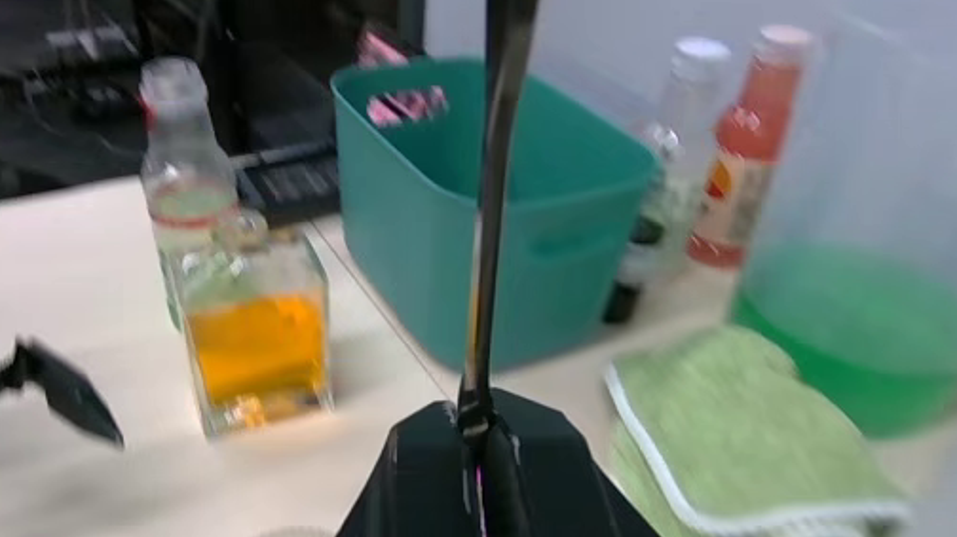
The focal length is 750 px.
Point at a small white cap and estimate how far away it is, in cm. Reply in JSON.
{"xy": [697, 59], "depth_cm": 53.3}
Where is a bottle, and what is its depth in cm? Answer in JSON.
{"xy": [752, 126], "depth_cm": 58.3}
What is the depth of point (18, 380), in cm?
38.2
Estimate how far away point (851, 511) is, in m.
0.384
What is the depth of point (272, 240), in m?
0.444
